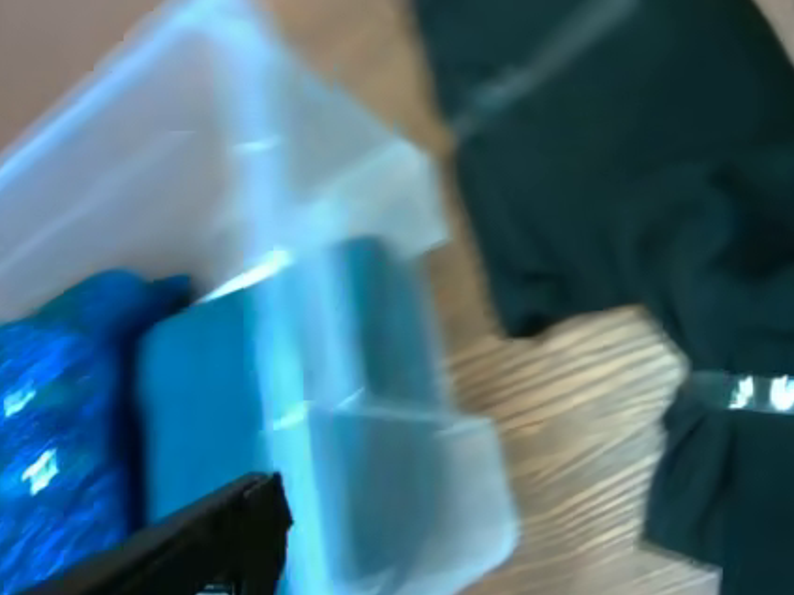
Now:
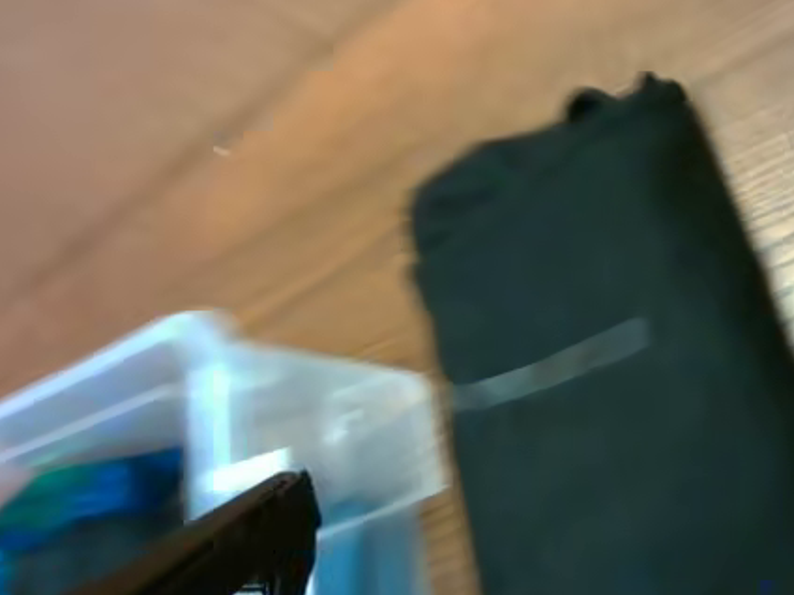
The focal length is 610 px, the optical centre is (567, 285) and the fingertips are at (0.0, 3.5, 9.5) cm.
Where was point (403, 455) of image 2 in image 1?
[410, 216]
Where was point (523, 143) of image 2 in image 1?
out of view
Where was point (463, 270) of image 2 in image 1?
out of view
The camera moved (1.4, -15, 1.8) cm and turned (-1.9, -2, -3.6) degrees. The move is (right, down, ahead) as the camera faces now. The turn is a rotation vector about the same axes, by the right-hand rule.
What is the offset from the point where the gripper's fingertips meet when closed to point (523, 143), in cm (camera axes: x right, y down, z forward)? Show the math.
Same point in image 1: out of view, so can't triangulate
Estimated depth ≈ 29.0 cm
Right of the camera = (x − centre x) × depth / focal length = (523 − 567) × 29.0 / 610 = -2.1 cm
Down from the camera = (y − centre y) × depth / focal length = (143 − 285) × 29.0 / 610 = -6.8 cm
Offset = (right, down, depth) − fingertips = (-2.1, -6.8, 29.0) − (0.0, 3.5, 9.5) = (-2.1, -10.3, 19.5) cm
Would the fingertips close on that exact spot? no
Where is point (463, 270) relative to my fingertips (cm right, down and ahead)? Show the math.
Same point in image 1: out of view, so can't triangulate
Estimated depth ≈ 29.0 cm
Right of the camera = (x − centre x) × depth / focal length = (463 − 567) × 29.0 / 610 = -4.9 cm
Down from the camera = (y − centre y) × depth / focal length = (270 − 285) × 29.0 / 610 = -0.7 cm
Offset = (right, down, depth) − fingertips = (-4.9, -0.7, 29.0) − (0.0, 3.5, 9.5) = (-4.9, -4.2, 19.5) cm
Would the fingertips close on that exact spot? no
